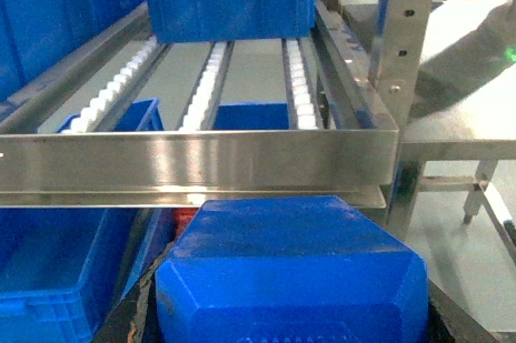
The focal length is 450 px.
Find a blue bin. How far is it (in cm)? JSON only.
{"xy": [293, 304], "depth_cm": 6.7}
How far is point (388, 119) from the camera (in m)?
0.499
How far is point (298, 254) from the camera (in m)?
0.071
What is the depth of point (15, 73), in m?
0.657
